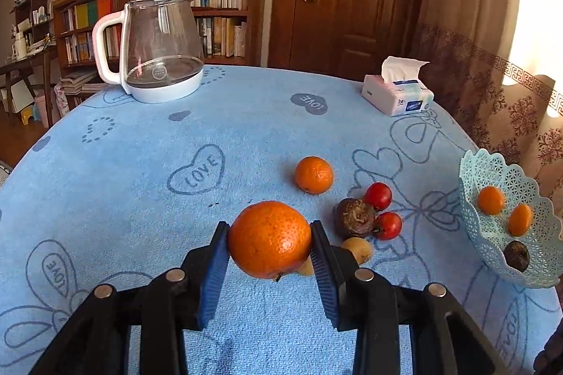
- The tissue pack at pixel (397, 91) needs to end up where the orange at pixel (268, 241) is; how far left/right, up/down and forward/back should it go by the camera's axes?
- Left by 22.6 centimetres, then down by 16.1 centimetres, then back by 29.0 centimetres
- Is the orange at pixel (268, 241) narrower than a width of 2 centimetres? Reply YES or NO.
- NO
- The dark brown fruit at pixel (354, 215) is where the pale blue lattice basket at pixel (480, 169) has to end up. Which way does it move, left or right?
- Left
